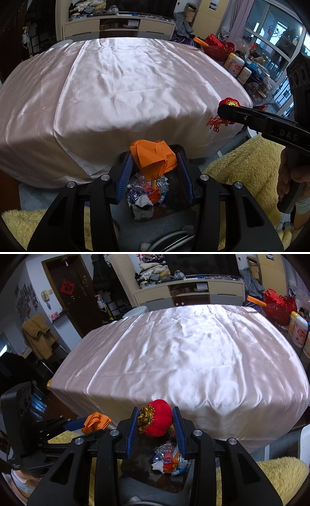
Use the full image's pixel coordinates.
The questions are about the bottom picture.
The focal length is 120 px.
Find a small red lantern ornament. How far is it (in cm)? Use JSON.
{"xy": [157, 418], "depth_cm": 10.3}
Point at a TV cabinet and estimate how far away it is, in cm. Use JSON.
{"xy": [190, 291], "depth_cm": 121.2}
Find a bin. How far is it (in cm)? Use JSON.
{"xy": [164, 459], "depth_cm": 42.4}
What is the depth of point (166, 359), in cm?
27.8
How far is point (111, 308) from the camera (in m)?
1.910
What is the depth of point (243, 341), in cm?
24.0
